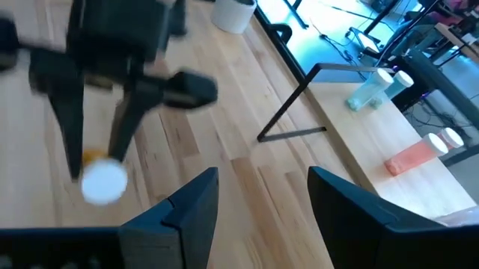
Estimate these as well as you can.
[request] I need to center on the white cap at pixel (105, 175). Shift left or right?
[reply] Left
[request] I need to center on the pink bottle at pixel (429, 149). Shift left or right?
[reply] Right
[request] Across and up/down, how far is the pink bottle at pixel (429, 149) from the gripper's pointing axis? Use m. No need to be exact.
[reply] Right 0.19 metres; down 0.05 metres
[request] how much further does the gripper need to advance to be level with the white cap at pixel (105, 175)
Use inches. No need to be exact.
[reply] About 1 inch
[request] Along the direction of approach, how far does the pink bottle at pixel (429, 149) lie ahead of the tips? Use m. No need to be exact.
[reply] About 0.15 metres
